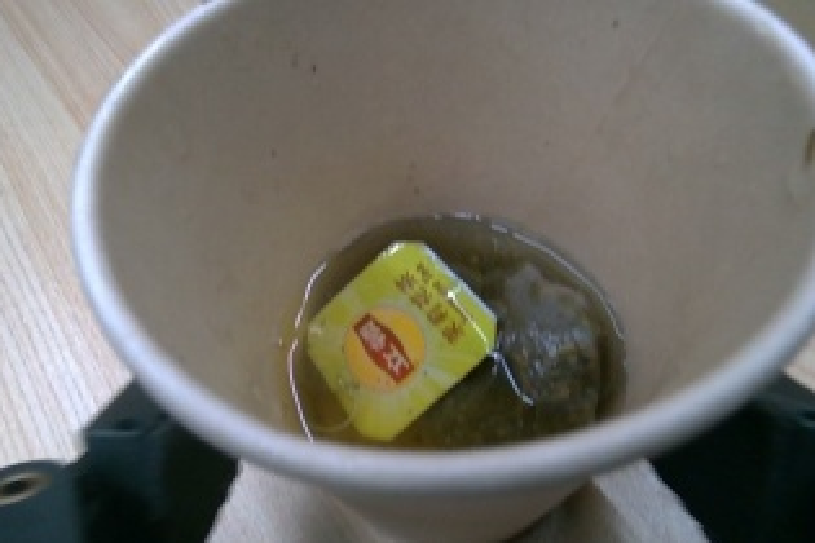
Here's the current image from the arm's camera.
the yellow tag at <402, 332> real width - 27 mm
